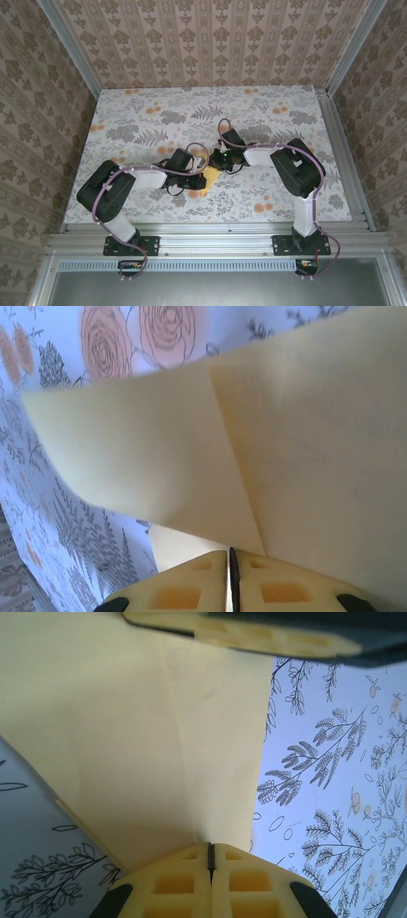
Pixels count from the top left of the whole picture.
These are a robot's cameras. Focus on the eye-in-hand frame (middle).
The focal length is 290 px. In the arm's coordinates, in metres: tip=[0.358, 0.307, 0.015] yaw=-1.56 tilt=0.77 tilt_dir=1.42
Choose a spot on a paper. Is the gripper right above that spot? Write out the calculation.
Paper: pixel (325, 458)
Going straight down, the gripper lands at: (235, 560)
Gap right in the image ≈ 0.026 m
Gap up in the image ≈ 0.041 m
Image right, in the arm's axes = (cos(yaw), sin(yaw)) = (cos(-1.56), sin(-1.56)) = (0.011, -1.000)
Image up, in the arm's axes = (-sin(yaw), cos(yaw)) = (1.000, 0.011)
Move = gap right · image right + gap up · image up = 0.026 · (0.011, -1.000) + 0.041 · (1.000, 0.011) = (0.041, -0.026) m
New position = tip + move = (0.358, 0.307) + (0.041, -0.026) = (0.399, 0.281) m
Length of the move = √(0.041² + (-0.026)²) = 0.049 m
Lined up (within 0.02 m)? 0.049 ≥ 0.02, so no
